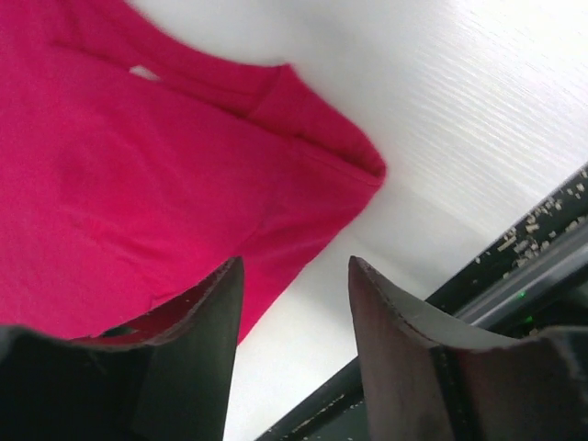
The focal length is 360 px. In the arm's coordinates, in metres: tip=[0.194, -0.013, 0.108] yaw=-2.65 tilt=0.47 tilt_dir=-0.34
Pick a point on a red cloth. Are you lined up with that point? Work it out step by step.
Red cloth: at (140, 181)
Where the gripper would land: (344, 173)
Error right in the image ≈ -0.159 m
Error up in the image ≈ -0.028 m
Image right, in the arm's axes = (cos(yaw), sin(yaw)) = (cos(-2.65), sin(-2.65)) = (-0.882, -0.472)
Image up, in the arm's axes = (-sin(yaw), cos(yaw)) = (0.472, -0.882)
Move = error right × image right + error up × image up = -0.159 × (-0.882, -0.472) + (-0.028) × (0.472, -0.882) = (0.127, 0.100) m
New position = tip + move = (0.194, -0.013) + (0.127, 0.100) = (0.321, 0.087) m
Distance to move = √(0.127² + 0.100²) = 0.162 m
Lined up (within 0.02 m)? 0.162 ≥ 0.02, so no
